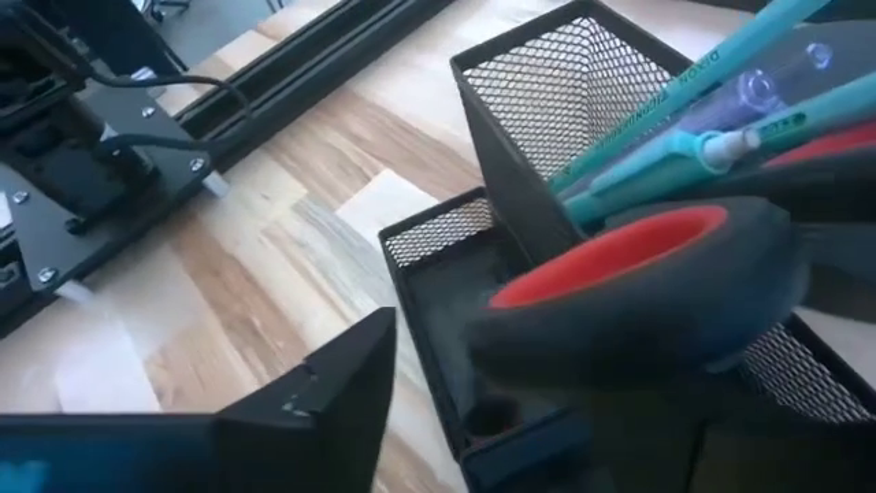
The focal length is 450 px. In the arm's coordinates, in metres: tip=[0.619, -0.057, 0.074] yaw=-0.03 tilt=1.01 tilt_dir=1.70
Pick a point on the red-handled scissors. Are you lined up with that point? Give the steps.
Red-handled scissors: at (643, 275)
Where the gripper would land if it went straight down: (515, 410)
Error right in the image ≈ 0.028 m
Error up in the image ≈ -0.019 m, ignoring height (the point only appears above the landing spot because of the viewpoint)
Image right, in the arm's axes = (cos(yaw), sin(yaw)) = (cos(-0.03), sin(-0.03)) = (1.000, -0.030)
Image up, in the arm's axes = (-sin(yaw), cos(yaw)) = (0.030, 1.000)
Move = error right · image right + error up · image up = 0.028 · (1.000, -0.030) + (-0.019) · (0.030, 1.000) = (0.027, -0.020) m
New position = tip + move = (0.619, -0.057) + (0.027, -0.020) = (0.646, -0.077) m
Length of the move = √(0.027² + (-0.020)²) = 0.034 m
Lined up (within 0.02 m)? 0.034 ≥ 0.02, so no
